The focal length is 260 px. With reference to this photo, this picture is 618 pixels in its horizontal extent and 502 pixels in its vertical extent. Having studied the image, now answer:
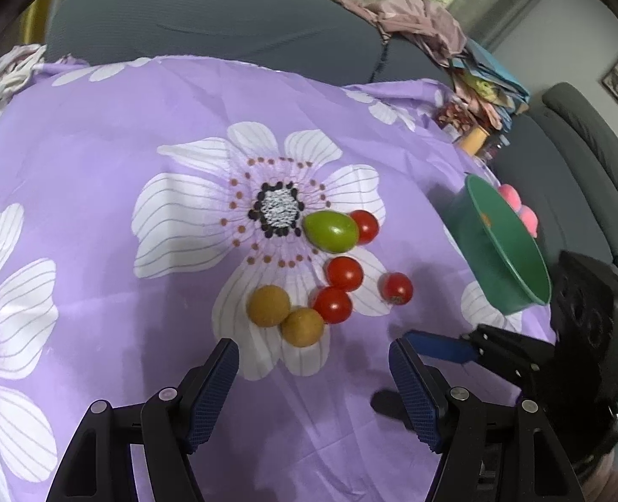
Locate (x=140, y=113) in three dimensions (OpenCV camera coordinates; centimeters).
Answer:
(-18.5, -15.6, 21.6)

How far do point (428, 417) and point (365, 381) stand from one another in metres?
0.109

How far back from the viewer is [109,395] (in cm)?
9.4

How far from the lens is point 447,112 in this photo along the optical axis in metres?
0.581

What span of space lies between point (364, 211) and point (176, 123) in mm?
213

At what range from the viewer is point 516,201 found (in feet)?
1.769

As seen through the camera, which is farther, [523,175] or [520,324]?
[523,175]

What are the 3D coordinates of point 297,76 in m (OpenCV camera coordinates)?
(-0.025, -0.339, 0.426)

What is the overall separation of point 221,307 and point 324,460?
111mm

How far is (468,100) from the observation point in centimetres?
61.2

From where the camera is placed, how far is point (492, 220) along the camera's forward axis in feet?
1.169

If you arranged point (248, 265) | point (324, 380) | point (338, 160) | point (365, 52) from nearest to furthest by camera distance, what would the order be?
point (324, 380) < point (248, 265) < point (338, 160) < point (365, 52)

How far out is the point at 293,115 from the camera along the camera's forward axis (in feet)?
1.005

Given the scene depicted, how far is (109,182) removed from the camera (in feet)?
0.529

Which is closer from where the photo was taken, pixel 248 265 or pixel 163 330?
pixel 163 330

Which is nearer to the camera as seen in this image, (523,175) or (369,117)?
(369,117)

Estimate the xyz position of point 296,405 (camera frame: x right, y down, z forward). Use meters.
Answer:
(-0.008, 0.092, 0.138)

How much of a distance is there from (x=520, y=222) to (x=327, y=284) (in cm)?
36.4

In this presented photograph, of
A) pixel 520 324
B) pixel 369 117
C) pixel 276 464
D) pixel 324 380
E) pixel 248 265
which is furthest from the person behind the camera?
pixel 369 117

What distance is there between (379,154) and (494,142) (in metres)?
0.645

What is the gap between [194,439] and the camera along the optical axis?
0.191 ft

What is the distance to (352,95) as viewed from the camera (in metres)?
0.484

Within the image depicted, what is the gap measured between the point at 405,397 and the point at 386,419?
8.6cm
